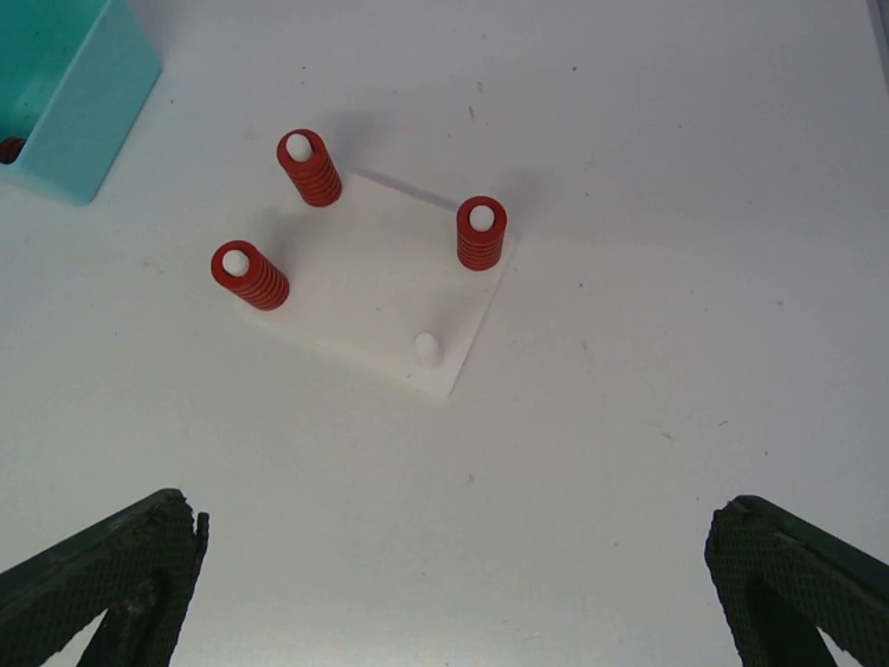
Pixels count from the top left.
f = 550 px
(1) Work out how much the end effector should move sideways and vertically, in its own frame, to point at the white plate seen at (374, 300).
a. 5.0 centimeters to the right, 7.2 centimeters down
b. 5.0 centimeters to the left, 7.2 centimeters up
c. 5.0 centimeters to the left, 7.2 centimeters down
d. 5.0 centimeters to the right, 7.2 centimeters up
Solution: c
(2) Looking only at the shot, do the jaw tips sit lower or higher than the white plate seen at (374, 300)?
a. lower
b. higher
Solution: a
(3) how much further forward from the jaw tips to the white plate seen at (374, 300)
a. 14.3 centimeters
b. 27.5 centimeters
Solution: b
